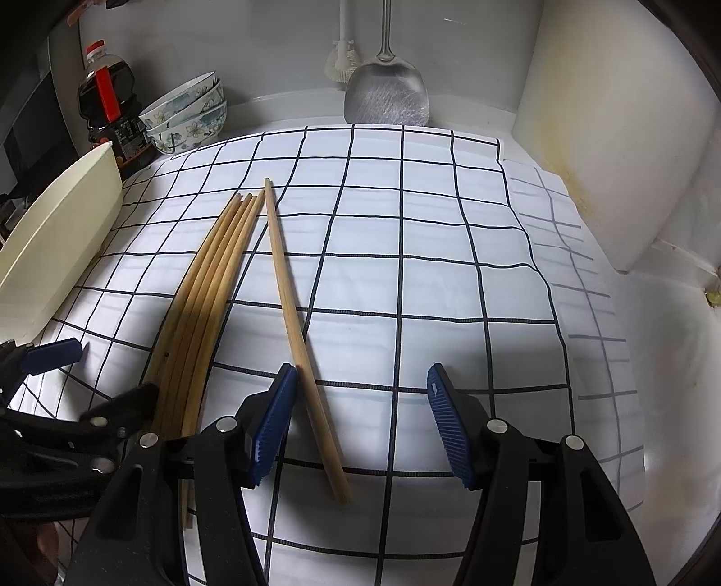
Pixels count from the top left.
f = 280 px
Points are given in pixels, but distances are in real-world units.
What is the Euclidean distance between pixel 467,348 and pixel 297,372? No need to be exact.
A string stretched from pixel 467,348 to pixel 297,372 would measure 83 mm.
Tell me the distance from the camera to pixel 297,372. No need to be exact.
Looking through the camera, pixel 297,372 is about 124 mm away.
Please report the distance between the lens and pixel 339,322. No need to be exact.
In this image, the depth of pixel 339,322 is roughly 141 mm.
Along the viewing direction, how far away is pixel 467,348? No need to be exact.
Along the camera's viewing axis, pixel 467,348 is 131 mm out.
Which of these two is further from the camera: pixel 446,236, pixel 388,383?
Seen from the camera, of pixel 446,236 and pixel 388,383 the further one is pixel 446,236.
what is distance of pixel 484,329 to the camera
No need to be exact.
From the look of it, pixel 484,329 is 135 mm from the camera.
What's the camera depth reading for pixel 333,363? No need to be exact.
The distance between the lens and pixel 333,363 is 129 mm.
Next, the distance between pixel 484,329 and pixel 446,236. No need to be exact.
The straight-line distance between pixel 484,329 and pixel 446,236 is 69 mm.
